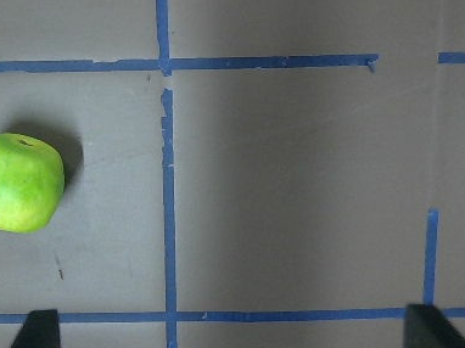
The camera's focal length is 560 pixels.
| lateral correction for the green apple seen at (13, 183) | 15 centimeters to the left |
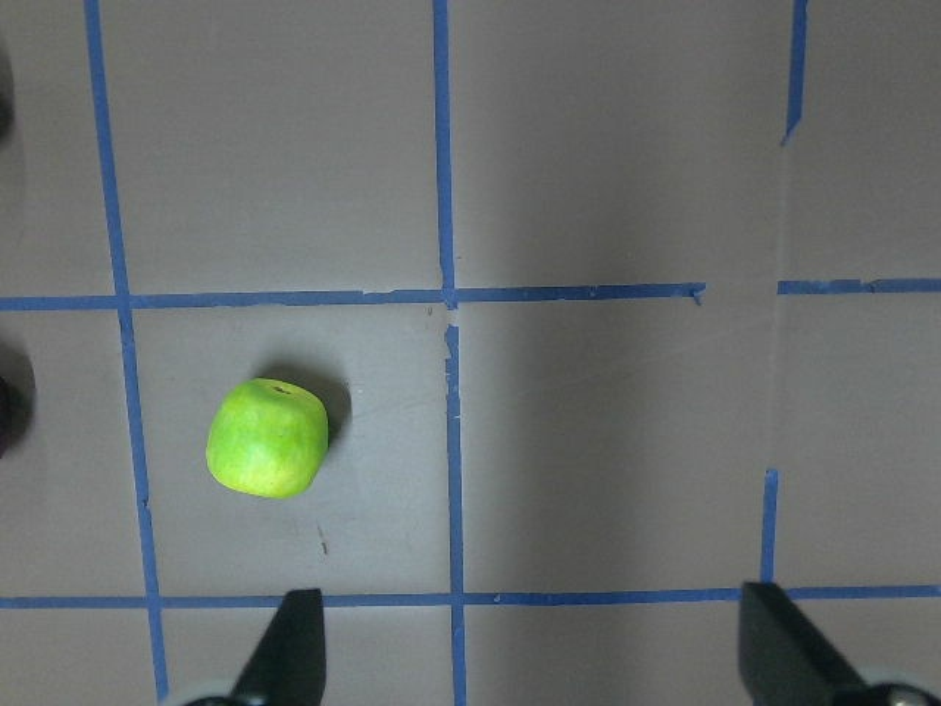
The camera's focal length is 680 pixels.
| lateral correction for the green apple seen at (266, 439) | 15 centimeters to the left |
